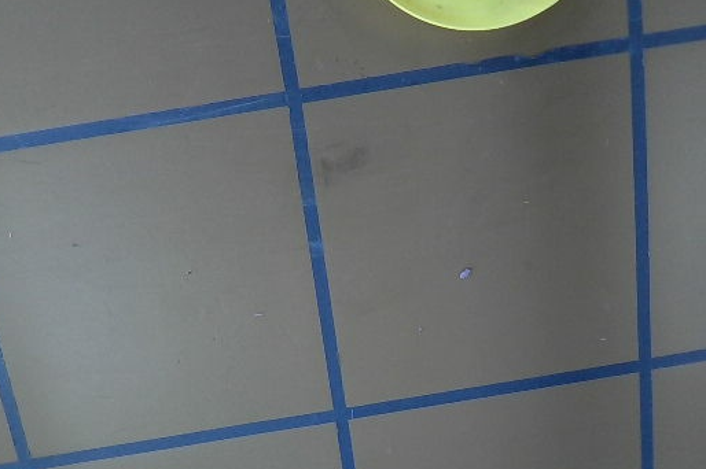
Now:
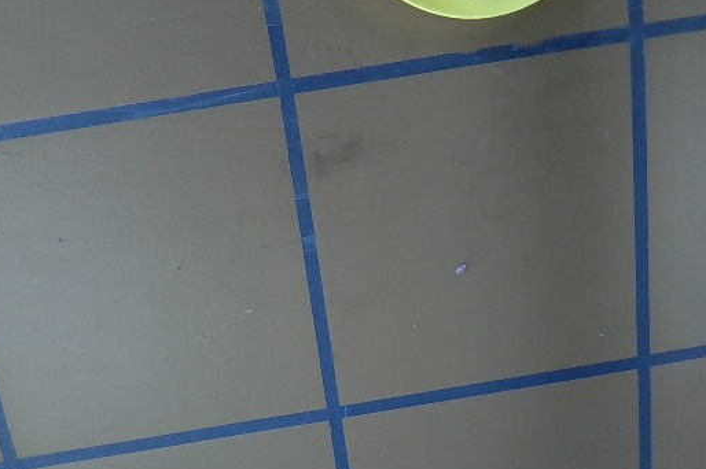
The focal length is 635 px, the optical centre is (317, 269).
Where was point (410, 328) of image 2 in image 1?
[414, 331]
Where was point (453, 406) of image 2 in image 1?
[458, 408]
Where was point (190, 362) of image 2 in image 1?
[200, 364]
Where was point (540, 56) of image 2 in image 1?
[542, 67]
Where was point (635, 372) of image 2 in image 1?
[637, 375]
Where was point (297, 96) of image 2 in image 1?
[305, 106]
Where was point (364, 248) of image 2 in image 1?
[370, 254]
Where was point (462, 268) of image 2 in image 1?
[466, 272]
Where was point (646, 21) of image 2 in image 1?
[645, 32]
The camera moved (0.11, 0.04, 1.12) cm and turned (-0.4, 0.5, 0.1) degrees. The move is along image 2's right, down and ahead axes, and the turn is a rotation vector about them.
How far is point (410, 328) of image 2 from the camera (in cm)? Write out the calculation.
Match in image 1: (414, 331)
Lens distortion: small
With the camera's turn undone = (414, 331) rotated by (0.4, -0.5, -0.1) degrees = (408, 326)
Shift in x = 408 - 410 = -2 px, too small to triangulate
Depth ~ 46.7 cm
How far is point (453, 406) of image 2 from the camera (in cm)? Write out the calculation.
Match in image 1: (458, 408)
Lens distortion: small
With the camera's turn undone = (458, 408) rotated by (0.4, -0.5, -0.1) degrees = (452, 403)
Shift in y = 403 - 406 = -3 px, too small to triangulate
Depth ~ 48.4 cm
